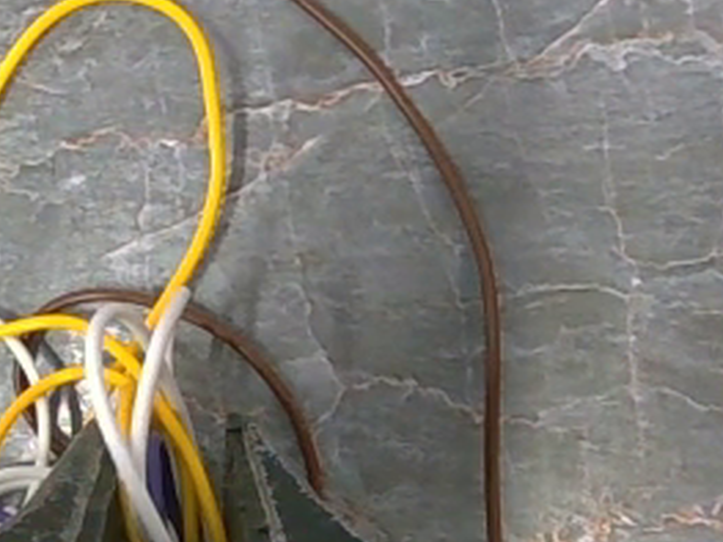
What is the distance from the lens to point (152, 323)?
0.500 feet

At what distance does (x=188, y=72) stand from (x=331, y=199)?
28mm

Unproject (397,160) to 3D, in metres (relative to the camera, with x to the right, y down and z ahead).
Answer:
(0.005, -0.015, 0.156)

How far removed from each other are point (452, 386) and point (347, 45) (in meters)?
0.050

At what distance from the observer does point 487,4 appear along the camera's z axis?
0.155m

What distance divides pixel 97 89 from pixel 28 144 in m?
0.013

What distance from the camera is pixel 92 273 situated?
6.21 inches

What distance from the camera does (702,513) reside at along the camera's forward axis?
6.03 inches

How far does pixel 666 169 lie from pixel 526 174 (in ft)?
0.060

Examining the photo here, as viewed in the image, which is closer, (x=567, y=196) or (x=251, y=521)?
(x=251, y=521)

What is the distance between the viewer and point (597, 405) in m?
0.154

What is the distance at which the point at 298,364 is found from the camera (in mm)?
156

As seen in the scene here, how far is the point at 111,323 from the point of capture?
0.510ft

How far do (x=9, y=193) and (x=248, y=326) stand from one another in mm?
42

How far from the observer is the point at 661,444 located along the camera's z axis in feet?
0.504

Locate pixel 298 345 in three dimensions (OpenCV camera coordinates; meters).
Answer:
(-0.009, 0.011, 0.156)

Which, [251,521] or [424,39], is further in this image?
[424,39]

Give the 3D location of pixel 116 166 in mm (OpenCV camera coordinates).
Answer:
(-37, -16, 158)

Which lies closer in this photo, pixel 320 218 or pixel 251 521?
pixel 251 521

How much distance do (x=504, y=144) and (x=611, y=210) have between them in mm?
17

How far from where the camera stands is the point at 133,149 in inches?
6.21
